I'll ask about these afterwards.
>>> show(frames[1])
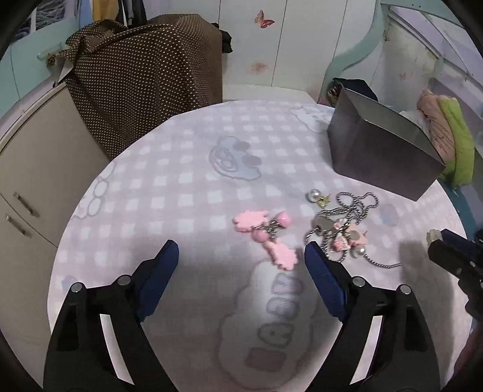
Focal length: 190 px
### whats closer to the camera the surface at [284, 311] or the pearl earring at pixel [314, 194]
surface at [284, 311]

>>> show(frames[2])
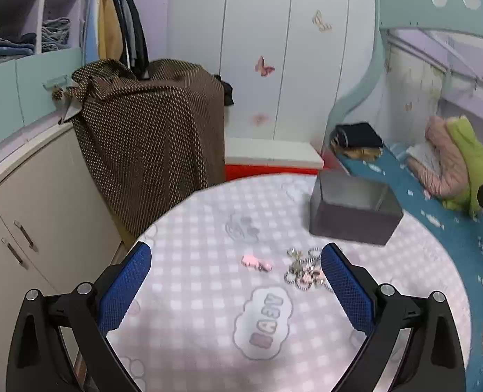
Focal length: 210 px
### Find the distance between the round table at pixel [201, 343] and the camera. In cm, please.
18.0

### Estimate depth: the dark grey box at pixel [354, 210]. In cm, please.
27.1

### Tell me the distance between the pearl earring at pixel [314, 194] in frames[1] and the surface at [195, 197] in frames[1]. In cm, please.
10.0

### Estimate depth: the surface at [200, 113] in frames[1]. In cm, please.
22.8

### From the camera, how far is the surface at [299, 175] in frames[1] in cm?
17.1

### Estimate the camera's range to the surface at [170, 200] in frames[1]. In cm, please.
14.4

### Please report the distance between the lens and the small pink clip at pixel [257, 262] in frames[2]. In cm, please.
27.1

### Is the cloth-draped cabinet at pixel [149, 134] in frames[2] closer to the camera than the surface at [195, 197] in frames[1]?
nope

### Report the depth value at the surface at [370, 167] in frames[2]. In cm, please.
111.9

